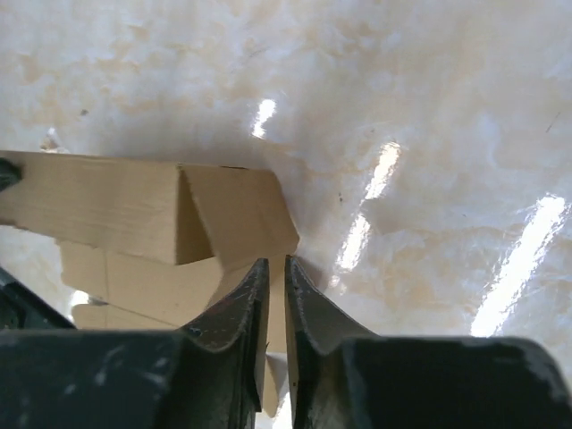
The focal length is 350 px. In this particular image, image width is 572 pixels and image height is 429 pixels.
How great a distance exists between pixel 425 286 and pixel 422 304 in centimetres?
1.2

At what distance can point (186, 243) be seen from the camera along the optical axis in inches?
6.72

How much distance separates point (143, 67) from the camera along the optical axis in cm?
27.5

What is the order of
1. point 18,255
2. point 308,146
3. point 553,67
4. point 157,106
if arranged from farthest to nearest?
point 18,255, point 157,106, point 308,146, point 553,67

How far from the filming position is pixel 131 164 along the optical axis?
0.572 ft

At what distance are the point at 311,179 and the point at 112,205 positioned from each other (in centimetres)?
11.9

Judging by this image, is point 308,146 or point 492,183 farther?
point 308,146

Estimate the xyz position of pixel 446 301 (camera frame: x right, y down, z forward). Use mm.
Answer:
(95, 50, 207)

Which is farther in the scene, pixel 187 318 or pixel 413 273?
pixel 187 318

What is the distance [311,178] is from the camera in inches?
9.06

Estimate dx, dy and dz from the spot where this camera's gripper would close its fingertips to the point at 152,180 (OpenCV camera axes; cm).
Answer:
(-6.1, -3.8, 2.0)

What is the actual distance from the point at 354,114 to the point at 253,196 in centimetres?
7.8

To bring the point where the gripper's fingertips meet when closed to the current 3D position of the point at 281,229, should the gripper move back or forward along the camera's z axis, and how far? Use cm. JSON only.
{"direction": "forward", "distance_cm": 7.6}

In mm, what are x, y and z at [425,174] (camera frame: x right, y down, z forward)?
(80, -24, 200)

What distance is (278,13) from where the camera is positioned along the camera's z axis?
0.221 metres

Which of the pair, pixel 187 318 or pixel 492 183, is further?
pixel 187 318

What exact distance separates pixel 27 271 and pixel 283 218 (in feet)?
1.137

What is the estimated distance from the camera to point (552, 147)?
0.565 ft

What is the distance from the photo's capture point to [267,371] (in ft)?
0.890

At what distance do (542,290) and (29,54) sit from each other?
455 millimetres

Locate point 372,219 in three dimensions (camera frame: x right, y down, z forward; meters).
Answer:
(0.054, 0.001, 0.217)

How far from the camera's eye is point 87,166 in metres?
0.189

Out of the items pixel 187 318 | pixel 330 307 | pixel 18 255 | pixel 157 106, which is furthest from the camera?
pixel 18 255

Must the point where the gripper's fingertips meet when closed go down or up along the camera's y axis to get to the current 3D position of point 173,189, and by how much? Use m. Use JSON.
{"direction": "up", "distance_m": 0.033}

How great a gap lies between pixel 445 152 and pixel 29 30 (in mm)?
383

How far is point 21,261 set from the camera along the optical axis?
15.80 inches

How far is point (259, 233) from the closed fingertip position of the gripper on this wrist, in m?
0.052
